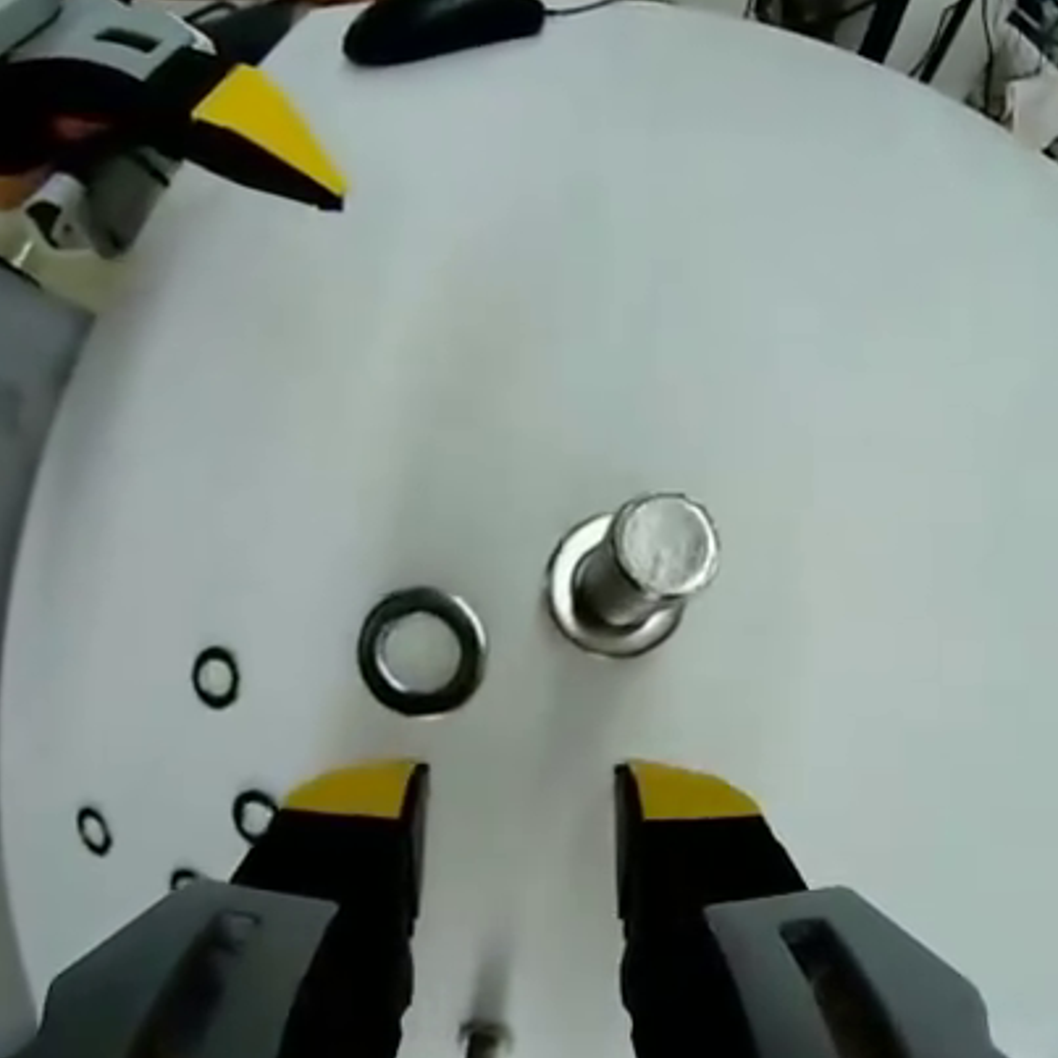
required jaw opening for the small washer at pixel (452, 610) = 3.5 cm.
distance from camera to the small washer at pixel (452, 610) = 14.9 cm.
